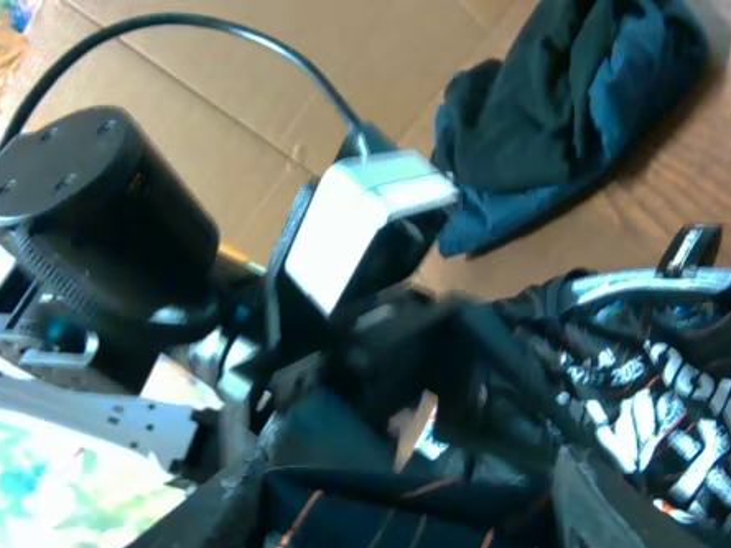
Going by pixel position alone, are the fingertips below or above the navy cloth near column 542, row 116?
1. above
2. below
2.

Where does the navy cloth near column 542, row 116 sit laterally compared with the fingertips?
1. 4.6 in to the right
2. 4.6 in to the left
1.

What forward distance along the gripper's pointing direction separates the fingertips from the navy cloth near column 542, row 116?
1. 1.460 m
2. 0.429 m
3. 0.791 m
2.

